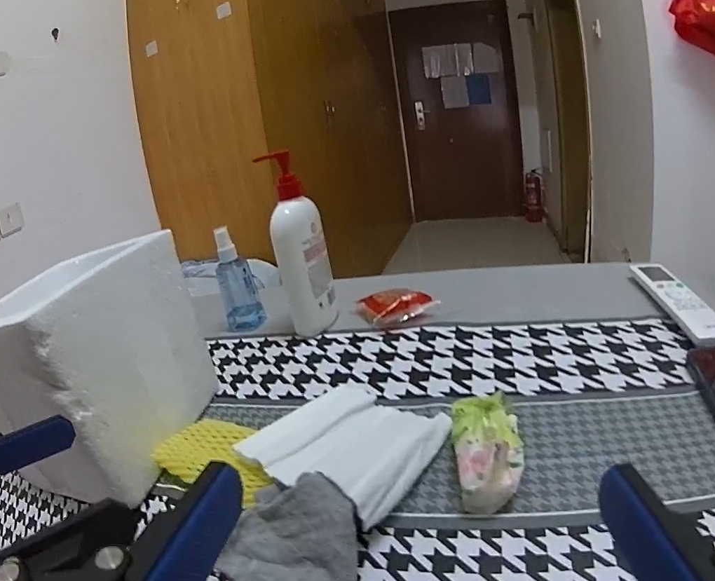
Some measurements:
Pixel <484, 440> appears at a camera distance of 0.227 metres.
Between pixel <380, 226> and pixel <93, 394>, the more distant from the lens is pixel <380, 226>.
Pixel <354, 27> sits 2.457 metres from the camera.
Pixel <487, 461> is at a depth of 0.215 metres.
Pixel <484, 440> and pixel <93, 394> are 0.254 metres apart.
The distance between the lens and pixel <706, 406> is 0.233 metres.
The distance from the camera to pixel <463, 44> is 3.273 metres.
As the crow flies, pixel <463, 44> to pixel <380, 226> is 1.938 metres.
